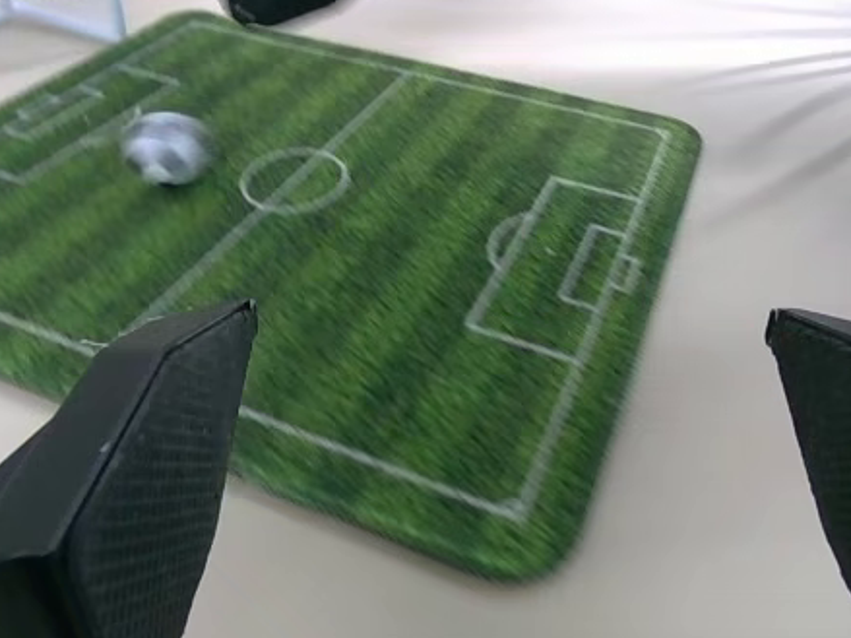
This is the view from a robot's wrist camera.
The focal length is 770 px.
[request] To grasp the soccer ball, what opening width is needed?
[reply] Around 2.5 centimeters, I'd say.
